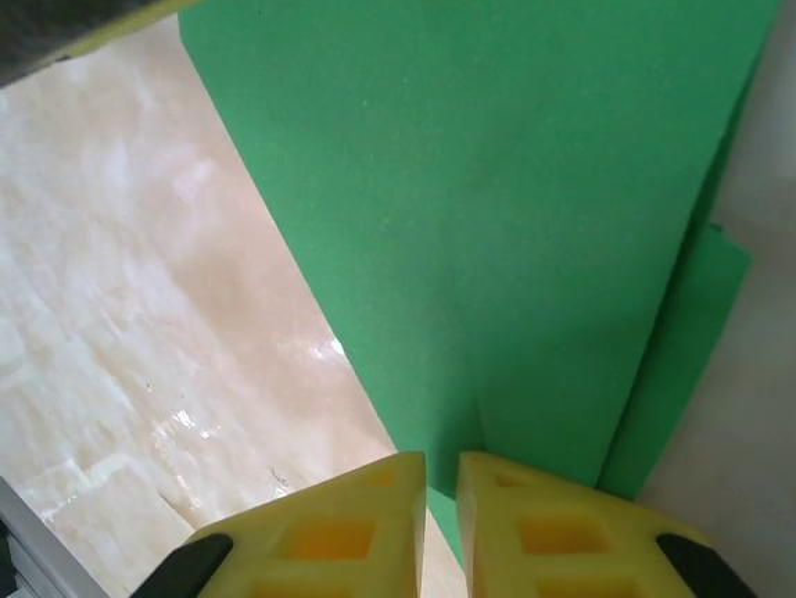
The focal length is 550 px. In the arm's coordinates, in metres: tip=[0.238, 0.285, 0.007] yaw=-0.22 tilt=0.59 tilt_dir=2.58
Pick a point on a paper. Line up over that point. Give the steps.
Paper: pixel (499, 182)
Where the gripper would land: (447, 476)
Offset right in the picture: about 0.010 m
Offset up in the picture: about 0.050 m
Picture right, in the arm's axes = (cos(yaw), sin(yaw)) = (cos(-0.22), sin(-0.22)) = (0.976, -0.218)
Picture up, in the arm's axes = (-sin(yaw), cos(yaw)) = (0.218, 0.976)
Move = offset right * picture right + offset up * picture up = 0.010 * (0.976, -0.218) + 0.050 * (0.218, 0.976) = (0.021, 0.047) m
New position = tip + move = (0.238, 0.285) + (0.021, 0.047) = (0.259, 0.332) m
Distance to move = sqrt(0.021^2 + 0.047^2) = 0.051 m
Already lined up (within 0.02 m)? 0.051 >= 0.02, so no
